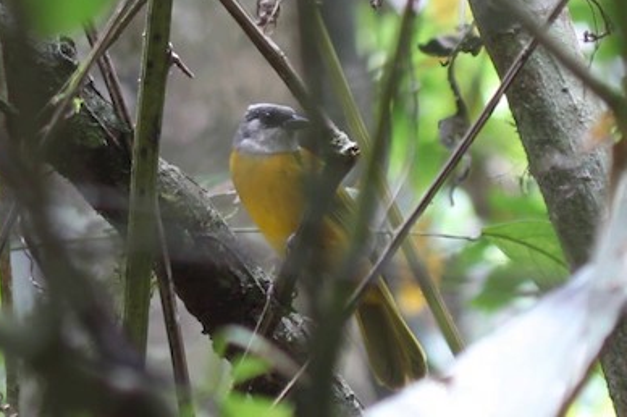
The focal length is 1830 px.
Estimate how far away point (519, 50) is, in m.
0.72
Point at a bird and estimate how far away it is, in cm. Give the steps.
Position in the image: (281, 214)
Endpoints: (246, 110), (414, 379)
Span in pixels = √((414 − 246)² + (379 − 110)²) = 317 px
Physical span ≈ 17.4 cm
Distance from the camera = focal length × physical span ÷ span in pixels = 1830 × 17.4 ÷ 317 = 100.4 cm
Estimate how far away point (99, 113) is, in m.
0.69
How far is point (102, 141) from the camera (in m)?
0.69
